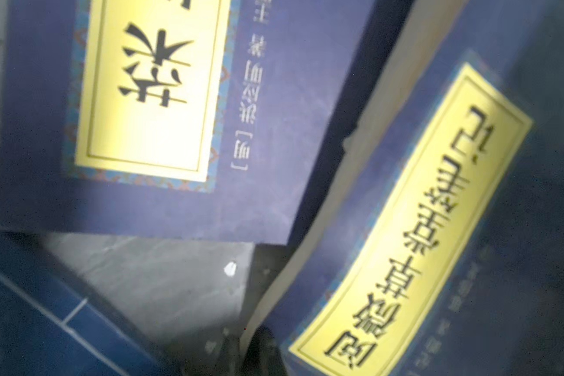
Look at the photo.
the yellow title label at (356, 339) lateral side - right
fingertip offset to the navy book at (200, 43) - left by 0.011 m, up by 0.085 m and forward by 0.015 m
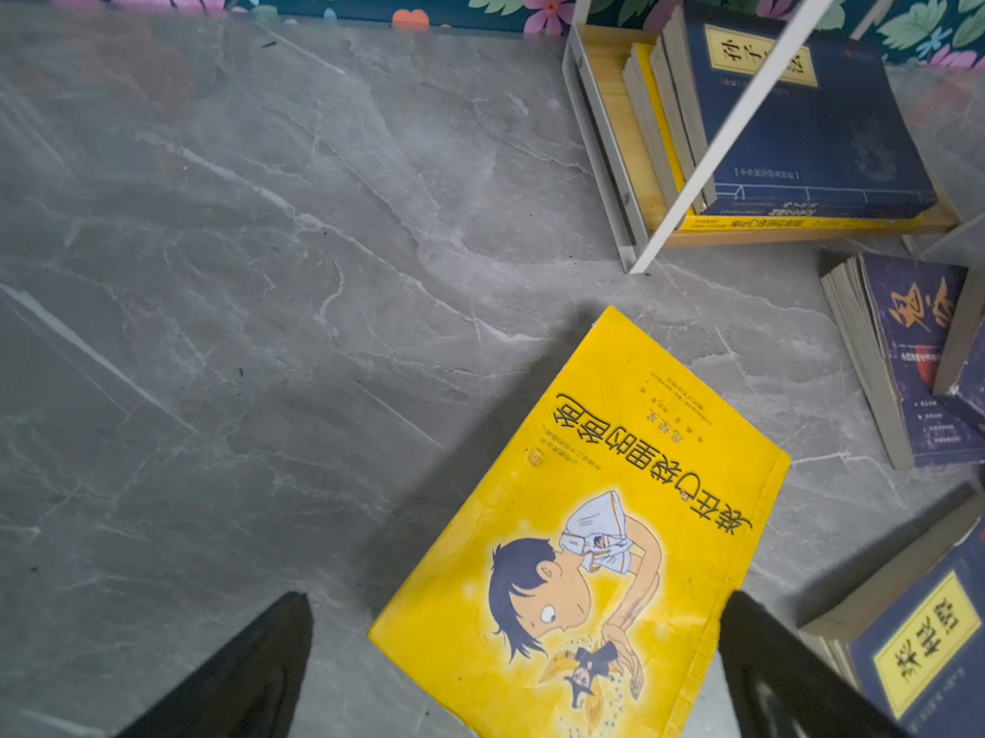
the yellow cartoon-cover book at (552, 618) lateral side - right
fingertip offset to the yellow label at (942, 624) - right by 0.241 m, down by 0.133 m and forward by 0.087 m
